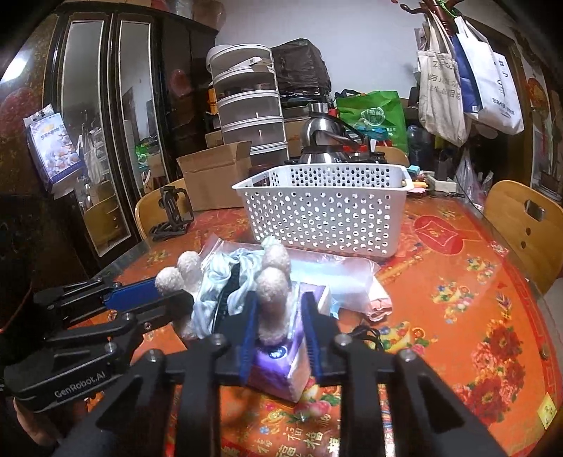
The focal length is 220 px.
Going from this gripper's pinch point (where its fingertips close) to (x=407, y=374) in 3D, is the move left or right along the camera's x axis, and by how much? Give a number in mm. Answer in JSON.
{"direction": "right", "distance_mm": 45}

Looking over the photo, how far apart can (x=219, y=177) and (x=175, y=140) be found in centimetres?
65.9

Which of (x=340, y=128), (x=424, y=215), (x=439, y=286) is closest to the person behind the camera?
(x=439, y=286)

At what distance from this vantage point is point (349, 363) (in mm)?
67

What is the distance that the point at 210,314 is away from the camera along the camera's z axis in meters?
0.133

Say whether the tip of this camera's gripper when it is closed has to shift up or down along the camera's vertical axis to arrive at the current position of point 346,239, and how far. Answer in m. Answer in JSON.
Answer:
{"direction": "up", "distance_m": 0.040}

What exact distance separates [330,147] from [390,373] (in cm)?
54.7

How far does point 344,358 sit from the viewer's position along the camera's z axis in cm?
7.2

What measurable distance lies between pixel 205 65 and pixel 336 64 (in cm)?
90.1

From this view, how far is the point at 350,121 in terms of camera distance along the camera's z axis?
1.024 m

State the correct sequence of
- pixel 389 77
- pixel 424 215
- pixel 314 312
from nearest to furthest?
pixel 314 312 → pixel 424 215 → pixel 389 77

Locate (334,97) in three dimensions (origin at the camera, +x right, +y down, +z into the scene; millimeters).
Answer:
(369, -949, 1164)

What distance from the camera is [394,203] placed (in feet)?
0.843

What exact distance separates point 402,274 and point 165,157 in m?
1.158

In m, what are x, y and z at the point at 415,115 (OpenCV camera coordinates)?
(0.778, -0.718, 0.895)

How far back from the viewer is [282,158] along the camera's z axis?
75.2cm

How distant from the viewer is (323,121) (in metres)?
0.499

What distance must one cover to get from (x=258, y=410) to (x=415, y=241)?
0.374 meters

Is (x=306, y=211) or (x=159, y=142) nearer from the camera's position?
(x=306, y=211)

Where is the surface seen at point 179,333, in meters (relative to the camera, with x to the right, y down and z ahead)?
(-0.070, 0.065, 0.131)

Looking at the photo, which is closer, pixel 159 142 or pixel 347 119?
pixel 159 142

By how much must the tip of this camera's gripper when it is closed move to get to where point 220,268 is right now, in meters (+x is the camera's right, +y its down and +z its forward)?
(-0.044, -0.017, 0.027)

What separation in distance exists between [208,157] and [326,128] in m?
0.349

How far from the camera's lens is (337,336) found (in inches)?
3.24

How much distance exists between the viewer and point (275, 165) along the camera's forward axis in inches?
27.33

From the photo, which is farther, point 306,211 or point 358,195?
point 306,211

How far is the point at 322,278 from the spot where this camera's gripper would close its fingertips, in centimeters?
11.3
